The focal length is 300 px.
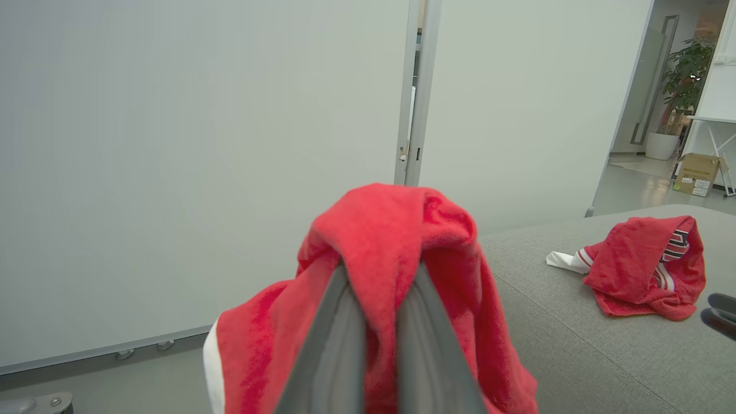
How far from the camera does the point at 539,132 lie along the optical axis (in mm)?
977

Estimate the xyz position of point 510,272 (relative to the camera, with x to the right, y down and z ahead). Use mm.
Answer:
(259, 119, 531)

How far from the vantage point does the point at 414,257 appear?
73 millimetres

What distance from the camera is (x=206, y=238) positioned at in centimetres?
64.0

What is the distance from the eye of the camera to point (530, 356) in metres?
0.442

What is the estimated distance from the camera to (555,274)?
0.502 m

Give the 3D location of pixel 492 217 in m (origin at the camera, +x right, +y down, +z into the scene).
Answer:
(0.433, 0.037, 1.020)

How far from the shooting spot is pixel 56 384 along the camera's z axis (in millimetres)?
608

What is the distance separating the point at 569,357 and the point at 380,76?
0.640m

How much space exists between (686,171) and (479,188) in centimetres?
327.0

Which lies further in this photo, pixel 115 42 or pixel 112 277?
pixel 112 277

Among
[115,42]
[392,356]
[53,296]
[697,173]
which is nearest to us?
[392,356]

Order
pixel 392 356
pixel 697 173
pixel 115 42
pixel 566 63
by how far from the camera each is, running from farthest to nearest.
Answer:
1. pixel 697 173
2. pixel 566 63
3. pixel 115 42
4. pixel 392 356

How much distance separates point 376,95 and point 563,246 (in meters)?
0.520

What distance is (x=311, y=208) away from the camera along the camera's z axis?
72.1 cm

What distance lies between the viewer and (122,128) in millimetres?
512

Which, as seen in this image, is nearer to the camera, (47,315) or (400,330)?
(400,330)

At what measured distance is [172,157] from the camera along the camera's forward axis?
561 mm

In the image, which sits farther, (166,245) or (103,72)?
(166,245)

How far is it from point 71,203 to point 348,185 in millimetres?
536

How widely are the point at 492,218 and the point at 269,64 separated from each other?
0.833 meters

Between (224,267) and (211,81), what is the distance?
1.306ft

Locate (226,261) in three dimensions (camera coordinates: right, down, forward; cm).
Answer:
(-32.0, 12.3, 67.6)
